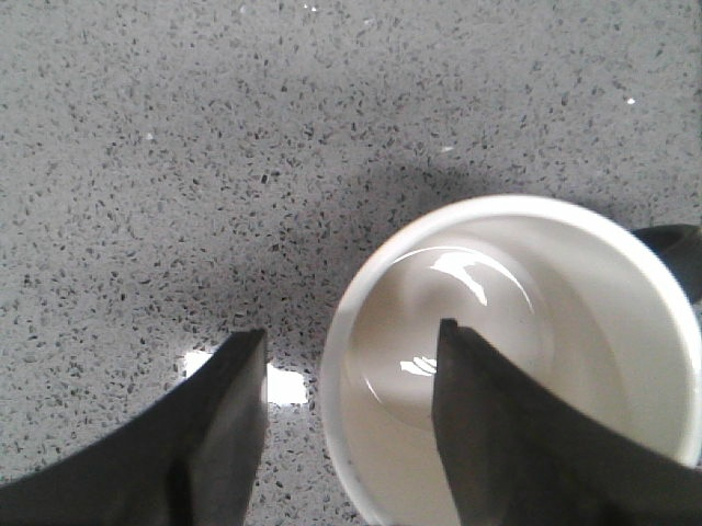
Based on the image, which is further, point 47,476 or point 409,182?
point 409,182

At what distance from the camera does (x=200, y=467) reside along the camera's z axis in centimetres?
7.7

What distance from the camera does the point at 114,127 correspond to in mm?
218

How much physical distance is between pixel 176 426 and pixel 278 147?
0.512 ft

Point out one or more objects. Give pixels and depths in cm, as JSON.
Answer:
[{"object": "mug", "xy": [570, 329], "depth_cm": 19.2}, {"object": "black handle", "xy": [674, 246], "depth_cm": 15.9}]

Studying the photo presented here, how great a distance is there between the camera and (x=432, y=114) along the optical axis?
0.222m

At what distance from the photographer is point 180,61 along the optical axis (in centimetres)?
22.0

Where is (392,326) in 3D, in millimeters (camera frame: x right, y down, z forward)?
(16, 35, 214)

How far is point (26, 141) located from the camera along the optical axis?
217 millimetres

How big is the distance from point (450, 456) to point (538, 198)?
0.065 metres

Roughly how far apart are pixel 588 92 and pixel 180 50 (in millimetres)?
169

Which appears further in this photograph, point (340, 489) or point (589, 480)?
point (340, 489)

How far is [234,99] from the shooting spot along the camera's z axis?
220 millimetres

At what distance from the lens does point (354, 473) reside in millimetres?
129

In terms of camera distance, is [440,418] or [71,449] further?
[71,449]

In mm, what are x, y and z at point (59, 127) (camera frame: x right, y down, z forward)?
(-117, -45, 217)

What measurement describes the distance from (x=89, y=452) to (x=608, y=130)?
22.0cm

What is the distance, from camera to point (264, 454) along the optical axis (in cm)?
21.3
